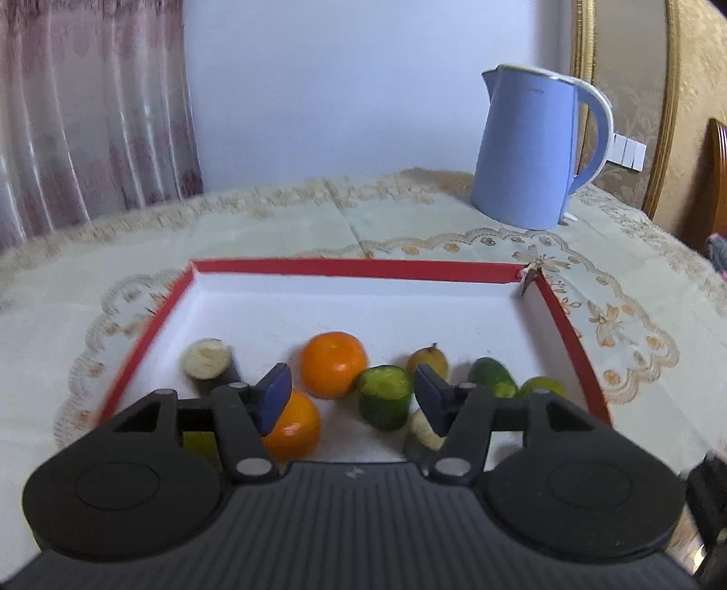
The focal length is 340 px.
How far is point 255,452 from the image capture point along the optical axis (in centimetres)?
6.5

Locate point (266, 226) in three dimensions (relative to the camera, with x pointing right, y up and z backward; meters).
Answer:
(-0.112, 0.079, -0.412)

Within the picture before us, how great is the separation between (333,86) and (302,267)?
0.850 metres

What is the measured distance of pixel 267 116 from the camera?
3.191ft

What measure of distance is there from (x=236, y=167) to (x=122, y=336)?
98.0 centimetres

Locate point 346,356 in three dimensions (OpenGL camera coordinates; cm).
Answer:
(-0.7, -4.1, -20.4)

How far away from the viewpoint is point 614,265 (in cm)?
36.3

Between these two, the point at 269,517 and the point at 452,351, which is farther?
the point at 452,351

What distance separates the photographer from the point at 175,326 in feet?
0.819

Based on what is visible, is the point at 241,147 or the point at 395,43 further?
the point at 241,147

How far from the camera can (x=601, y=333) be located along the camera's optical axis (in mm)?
262

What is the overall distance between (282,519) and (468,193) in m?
0.555

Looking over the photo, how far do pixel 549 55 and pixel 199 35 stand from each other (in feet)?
3.619

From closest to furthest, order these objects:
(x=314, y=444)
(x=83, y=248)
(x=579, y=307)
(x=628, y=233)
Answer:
1. (x=314, y=444)
2. (x=579, y=307)
3. (x=83, y=248)
4. (x=628, y=233)

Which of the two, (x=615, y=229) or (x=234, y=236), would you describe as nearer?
(x=234, y=236)

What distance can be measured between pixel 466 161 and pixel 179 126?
3.251 feet

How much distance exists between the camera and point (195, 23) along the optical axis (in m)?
0.778

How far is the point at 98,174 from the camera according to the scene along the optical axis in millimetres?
678

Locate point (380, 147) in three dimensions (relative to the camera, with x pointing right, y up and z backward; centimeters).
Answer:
(7.5, 44.1, -99.8)

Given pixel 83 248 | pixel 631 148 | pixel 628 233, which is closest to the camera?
pixel 83 248

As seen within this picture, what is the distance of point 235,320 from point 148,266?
164 mm

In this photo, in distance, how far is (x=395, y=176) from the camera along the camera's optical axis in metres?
0.583

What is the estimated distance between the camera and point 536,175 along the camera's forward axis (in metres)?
0.400
